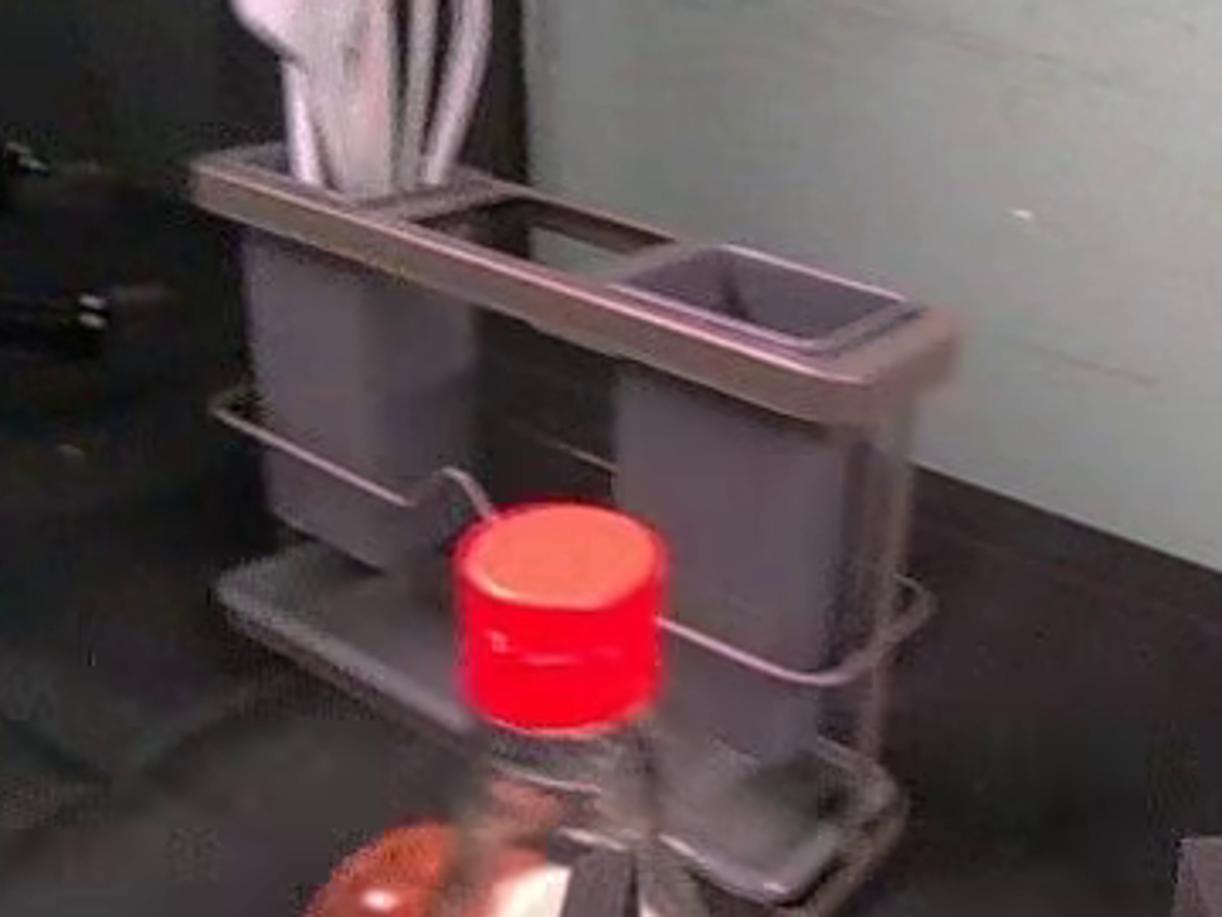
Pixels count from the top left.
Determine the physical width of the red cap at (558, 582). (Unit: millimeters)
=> Close to 27 millimeters.
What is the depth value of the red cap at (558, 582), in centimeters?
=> That's 18.7 centimeters.
